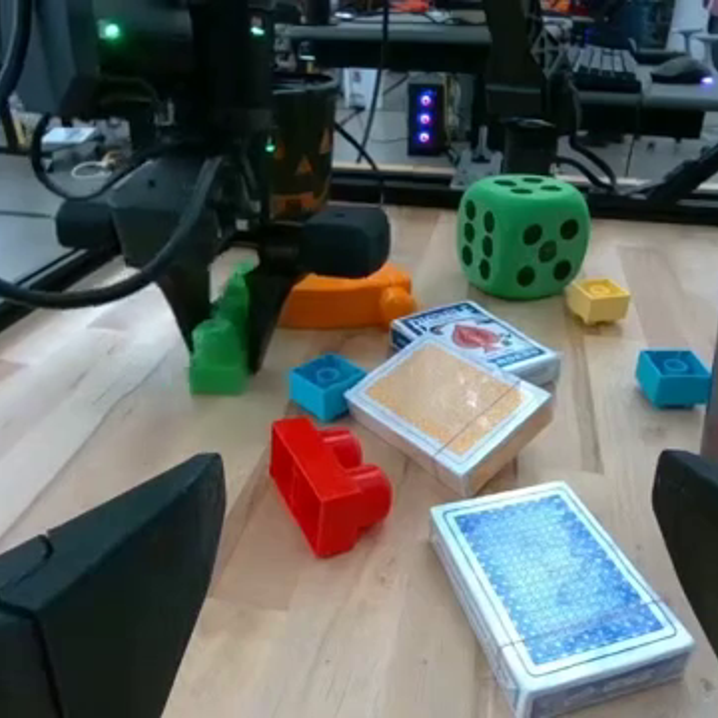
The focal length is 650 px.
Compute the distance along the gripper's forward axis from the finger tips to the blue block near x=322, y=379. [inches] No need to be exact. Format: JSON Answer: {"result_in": 10}
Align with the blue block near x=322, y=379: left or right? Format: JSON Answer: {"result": "left"}
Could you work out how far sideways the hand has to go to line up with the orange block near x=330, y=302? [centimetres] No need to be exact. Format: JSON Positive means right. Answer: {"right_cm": -5}
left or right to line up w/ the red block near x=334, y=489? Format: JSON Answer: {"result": "left"}
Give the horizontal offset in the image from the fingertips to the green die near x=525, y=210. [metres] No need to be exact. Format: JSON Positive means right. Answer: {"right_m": 0.09}
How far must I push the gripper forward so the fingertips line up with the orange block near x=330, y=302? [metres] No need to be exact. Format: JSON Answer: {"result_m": 0.35}
